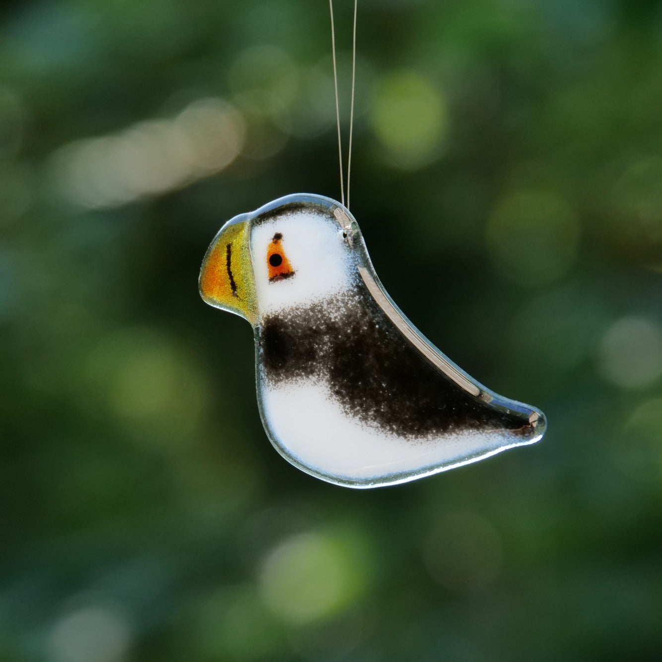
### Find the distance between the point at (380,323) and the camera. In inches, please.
Close to 10 in.

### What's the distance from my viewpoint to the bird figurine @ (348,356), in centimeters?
27 cm.

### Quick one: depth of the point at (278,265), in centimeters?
Close to 27 cm.

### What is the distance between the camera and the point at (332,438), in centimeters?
It's roughly 27 cm from the lens.

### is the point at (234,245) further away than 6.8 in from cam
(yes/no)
Yes.

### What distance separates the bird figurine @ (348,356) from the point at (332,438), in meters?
roughly 0.02 m

